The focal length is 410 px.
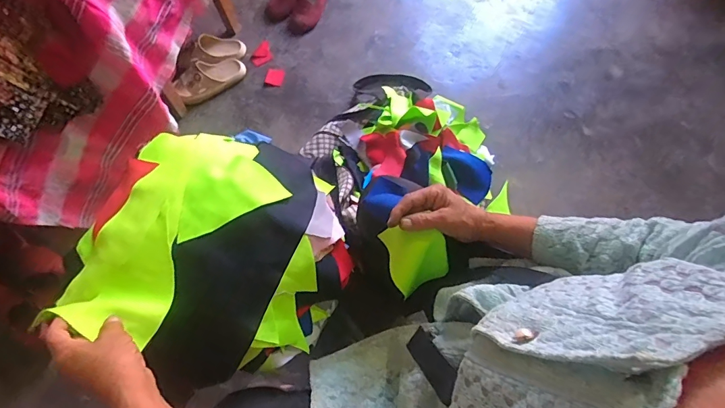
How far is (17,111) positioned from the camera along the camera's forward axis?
66.9 cm

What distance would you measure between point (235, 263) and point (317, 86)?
848 mm

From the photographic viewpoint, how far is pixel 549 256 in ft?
1.62

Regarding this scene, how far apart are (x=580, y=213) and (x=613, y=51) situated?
23.89 inches

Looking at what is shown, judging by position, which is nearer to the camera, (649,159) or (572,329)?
(572,329)

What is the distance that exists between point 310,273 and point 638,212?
0.91 metres

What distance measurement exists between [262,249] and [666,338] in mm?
414

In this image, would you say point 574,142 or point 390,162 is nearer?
point 390,162

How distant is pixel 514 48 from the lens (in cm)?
130.0

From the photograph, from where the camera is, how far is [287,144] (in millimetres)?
1144

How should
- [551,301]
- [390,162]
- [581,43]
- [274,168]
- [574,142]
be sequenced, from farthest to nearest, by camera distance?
[581,43] → [574,142] → [390,162] → [274,168] → [551,301]

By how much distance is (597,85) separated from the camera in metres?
1.22

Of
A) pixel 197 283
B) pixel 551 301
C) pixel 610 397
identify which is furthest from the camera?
pixel 197 283

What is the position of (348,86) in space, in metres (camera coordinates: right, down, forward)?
(-0.041, -0.349, 1.219)

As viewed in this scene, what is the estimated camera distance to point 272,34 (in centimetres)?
136.9

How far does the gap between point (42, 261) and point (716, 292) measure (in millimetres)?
1242

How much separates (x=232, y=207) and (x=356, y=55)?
0.89 metres

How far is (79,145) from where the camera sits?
84.8 cm

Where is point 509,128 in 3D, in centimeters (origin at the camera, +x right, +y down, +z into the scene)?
(41.6, -21.4, 115.2)

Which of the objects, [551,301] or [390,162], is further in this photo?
[390,162]

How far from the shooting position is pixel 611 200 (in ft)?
3.44

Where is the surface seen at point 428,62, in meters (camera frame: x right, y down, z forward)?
(0.207, -0.445, 1.284)

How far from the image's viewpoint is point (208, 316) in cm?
50.0
